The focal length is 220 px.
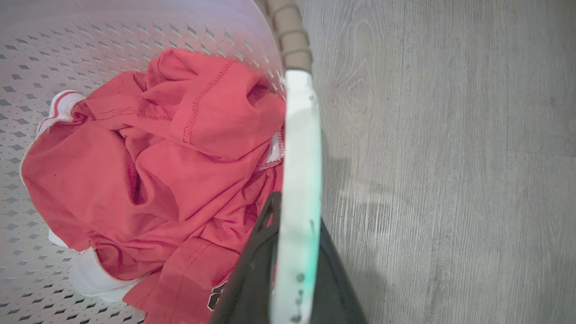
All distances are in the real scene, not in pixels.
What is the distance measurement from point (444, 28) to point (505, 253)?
0.399m

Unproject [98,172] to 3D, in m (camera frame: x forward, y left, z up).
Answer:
(0.165, 0.142, -0.009)

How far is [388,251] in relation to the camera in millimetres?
356

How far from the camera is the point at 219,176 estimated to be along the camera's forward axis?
15.3cm

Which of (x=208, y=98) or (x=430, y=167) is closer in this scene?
(x=208, y=98)

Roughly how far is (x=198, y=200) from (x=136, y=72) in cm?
11.8

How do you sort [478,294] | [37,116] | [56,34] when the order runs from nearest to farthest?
1. [56,34]
2. [37,116]
3. [478,294]

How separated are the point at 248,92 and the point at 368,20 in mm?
389

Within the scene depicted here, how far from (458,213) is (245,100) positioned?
0.398 metres

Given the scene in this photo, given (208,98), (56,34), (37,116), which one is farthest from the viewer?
(37,116)

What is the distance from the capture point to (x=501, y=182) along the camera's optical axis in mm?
350

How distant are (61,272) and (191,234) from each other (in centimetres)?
12.7

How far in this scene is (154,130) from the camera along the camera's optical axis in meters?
0.154

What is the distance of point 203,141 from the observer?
0.138m

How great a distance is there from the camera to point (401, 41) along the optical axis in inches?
15.61

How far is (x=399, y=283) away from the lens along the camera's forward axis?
34.8cm

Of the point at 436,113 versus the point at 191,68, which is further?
the point at 436,113

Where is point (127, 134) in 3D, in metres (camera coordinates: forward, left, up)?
(0.163, 0.117, 0.019)

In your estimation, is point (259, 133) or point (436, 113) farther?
point (436, 113)

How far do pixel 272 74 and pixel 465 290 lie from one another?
44.0 centimetres

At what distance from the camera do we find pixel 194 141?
13.7cm

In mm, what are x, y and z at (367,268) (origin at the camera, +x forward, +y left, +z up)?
(351, -131, -172)

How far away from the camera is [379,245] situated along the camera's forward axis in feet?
1.174
